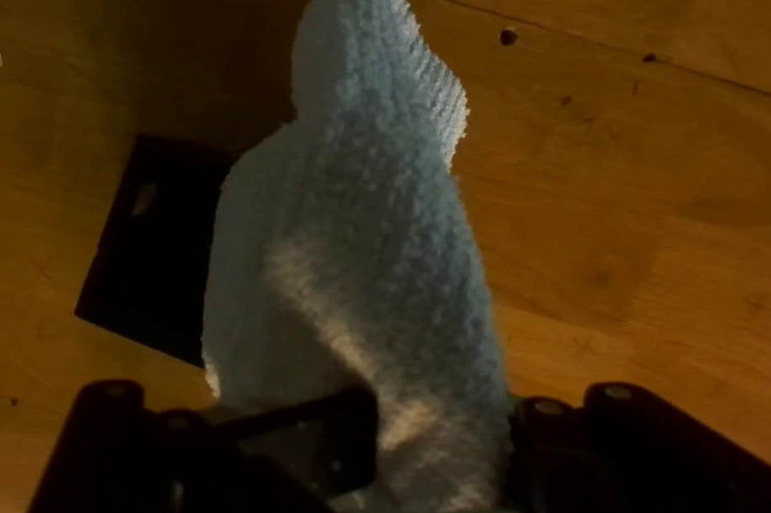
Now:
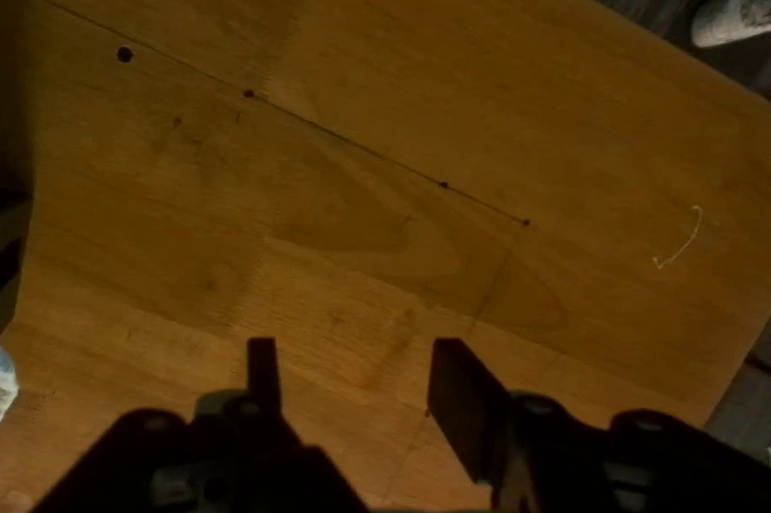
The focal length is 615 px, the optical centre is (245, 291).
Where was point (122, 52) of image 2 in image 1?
[505, 35]
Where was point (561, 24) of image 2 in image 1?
out of view
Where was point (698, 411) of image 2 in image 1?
out of view
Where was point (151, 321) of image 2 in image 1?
[532, 322]
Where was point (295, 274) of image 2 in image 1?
[702, 256]
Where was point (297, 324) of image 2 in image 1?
[705, 314]
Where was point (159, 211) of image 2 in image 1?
[543, 201]
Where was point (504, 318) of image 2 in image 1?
out of view
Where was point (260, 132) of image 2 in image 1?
[661, 99]
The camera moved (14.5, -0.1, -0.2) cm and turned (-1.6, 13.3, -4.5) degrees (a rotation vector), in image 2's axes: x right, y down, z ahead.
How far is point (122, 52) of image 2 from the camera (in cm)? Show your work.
Same point in image 1: (505, 35)
Lens distortion: small
Corrected for the turn = (505, 35) rotated by (1.6, -13.3, 4.5) degrees = (370, 48)
Disparity in x = 370 - 122 = 248 px
Pixels from centre = 370 - 245 = 125 px
Depth = (focal length * move right - pixels from centre * move ahead) / disparity = (615 * 14.5 - 125 * (-0.2)) / 248 = (8917.5 - (-25)) / 248 = 8942.5 / 248 = 36.1 cm
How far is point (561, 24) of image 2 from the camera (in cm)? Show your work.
Same point in image 1: out of view, so can't triangulate
Estimated depth: about 39.4 cm
